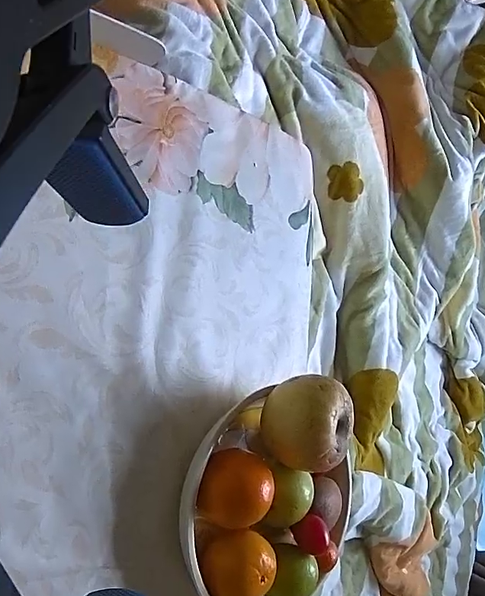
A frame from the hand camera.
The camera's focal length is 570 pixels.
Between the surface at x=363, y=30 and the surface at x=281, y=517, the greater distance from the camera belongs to the surface at x=363, y=30.
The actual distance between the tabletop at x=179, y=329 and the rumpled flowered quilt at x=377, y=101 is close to 0.711 meters.
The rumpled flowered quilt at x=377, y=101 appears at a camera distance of 0.938 meters.
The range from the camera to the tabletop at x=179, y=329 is 0.398 meters.
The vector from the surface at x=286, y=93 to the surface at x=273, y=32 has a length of 0.107 meters.
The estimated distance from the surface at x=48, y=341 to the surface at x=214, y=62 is 0.503 meters.
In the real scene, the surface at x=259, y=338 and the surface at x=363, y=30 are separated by 0.740 meters, point to point.
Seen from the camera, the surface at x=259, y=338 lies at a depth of 0.460 meters.
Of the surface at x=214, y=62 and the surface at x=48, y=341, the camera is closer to the surface at x=48, y=341.
